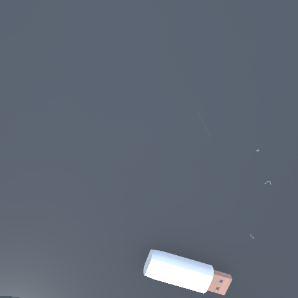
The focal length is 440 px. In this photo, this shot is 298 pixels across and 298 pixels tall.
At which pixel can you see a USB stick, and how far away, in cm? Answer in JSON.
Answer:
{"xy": [185, 272], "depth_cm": 25.1}

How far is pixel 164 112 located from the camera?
0.228 metres

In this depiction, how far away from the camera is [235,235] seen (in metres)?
0.256

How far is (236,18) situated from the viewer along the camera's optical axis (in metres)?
0.214

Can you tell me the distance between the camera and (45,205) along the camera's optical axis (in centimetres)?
24.4

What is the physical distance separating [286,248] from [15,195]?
6.21 inches

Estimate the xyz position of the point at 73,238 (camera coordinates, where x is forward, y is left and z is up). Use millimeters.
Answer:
(252, 44, -52)

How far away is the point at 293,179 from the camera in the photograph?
0.805ft

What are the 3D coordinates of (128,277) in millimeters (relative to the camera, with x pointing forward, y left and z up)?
(263, 13, -77)

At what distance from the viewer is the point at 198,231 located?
0.254 meters

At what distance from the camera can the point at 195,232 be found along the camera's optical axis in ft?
0.834

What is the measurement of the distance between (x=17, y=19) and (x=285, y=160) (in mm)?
156

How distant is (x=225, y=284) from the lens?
25.9cm
